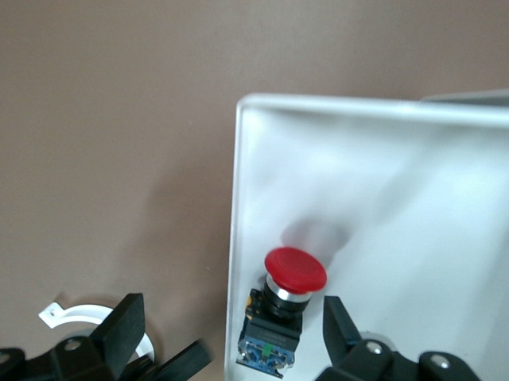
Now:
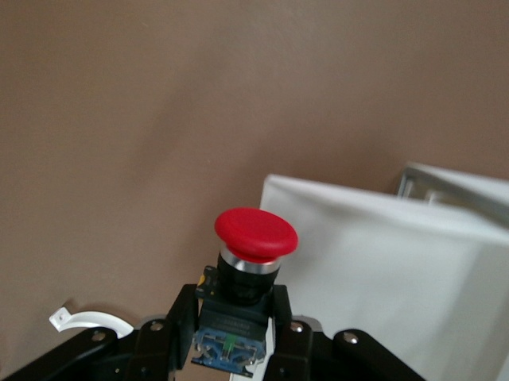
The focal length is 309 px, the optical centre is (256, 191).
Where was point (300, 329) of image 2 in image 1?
on the gripper
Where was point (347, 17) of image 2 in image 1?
out of view
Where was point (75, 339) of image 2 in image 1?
on the gripper
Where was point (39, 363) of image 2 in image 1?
on the gripper
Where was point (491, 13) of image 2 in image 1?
out of view
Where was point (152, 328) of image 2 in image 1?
on the gripper
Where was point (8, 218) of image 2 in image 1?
out of view
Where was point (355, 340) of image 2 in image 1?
on the gripper
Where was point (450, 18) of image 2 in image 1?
out of view
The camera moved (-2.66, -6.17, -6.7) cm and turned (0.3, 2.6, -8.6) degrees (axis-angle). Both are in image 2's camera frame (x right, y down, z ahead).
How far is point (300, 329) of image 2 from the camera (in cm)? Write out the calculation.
Match in image 1: it moves with the camera, so can't triangulate
Depth by eye ≈ 11.4 cm
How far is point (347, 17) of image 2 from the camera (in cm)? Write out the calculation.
Match in image 1: out of view, so can't triangulate
Depth by eye ≈ 32.0 cm
